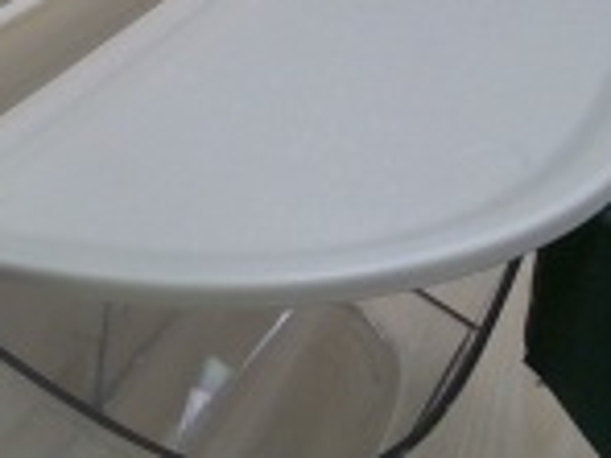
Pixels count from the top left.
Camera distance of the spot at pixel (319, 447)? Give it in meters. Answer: 0.255 m.
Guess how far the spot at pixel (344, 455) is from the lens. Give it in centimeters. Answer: 25.5 cm.
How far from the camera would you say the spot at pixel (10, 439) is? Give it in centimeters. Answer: 23.1 cm.
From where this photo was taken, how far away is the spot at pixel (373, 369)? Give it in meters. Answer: 0.281 m.
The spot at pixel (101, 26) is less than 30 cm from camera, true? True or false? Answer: True.
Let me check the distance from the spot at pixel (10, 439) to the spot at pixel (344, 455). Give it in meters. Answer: 0.091 m.
